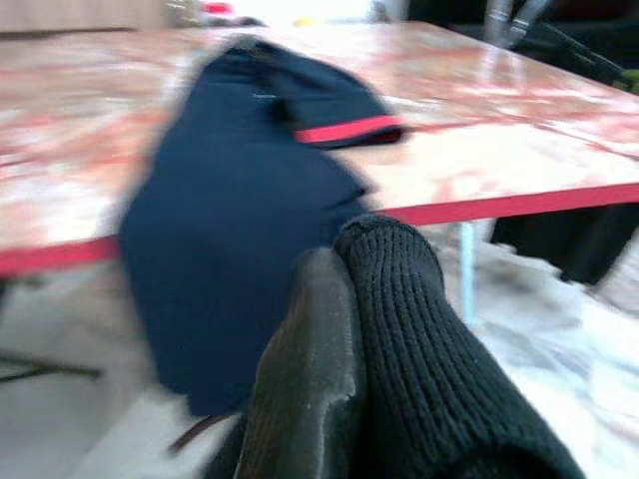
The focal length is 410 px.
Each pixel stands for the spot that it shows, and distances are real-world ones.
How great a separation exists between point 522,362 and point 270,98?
0.957m

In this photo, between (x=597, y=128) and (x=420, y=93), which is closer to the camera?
(x=597, y=128)

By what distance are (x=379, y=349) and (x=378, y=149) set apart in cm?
30.1

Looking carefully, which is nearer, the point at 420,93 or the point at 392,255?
the point at 392,255

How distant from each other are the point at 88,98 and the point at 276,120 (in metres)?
0.282

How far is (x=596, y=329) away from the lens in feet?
3.595

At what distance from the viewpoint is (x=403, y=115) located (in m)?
0.409

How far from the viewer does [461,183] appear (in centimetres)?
29.4

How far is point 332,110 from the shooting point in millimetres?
359

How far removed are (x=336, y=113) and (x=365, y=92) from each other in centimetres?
5.3

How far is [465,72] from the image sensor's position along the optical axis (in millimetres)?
527

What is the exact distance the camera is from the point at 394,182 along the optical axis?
0.300 metres

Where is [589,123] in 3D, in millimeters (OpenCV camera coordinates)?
(246, -106, 374)

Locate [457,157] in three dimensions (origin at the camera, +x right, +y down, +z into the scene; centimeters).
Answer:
(10.8, -6.5, 32.7)

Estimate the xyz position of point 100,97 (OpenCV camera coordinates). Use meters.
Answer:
(-0.270, -0.171, 0.491)

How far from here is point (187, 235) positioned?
0.239 meters

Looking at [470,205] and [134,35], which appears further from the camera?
[134,35]

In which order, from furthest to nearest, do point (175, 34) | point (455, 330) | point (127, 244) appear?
point (175, 34), point (127, 244), point (455, 330)

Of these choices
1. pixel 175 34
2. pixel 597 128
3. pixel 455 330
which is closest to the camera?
pixel 455 330

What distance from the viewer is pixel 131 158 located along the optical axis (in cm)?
33.6

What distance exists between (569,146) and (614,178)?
56 millimetres

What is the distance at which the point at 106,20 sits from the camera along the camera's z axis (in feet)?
3.106

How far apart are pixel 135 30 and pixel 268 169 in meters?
0.907
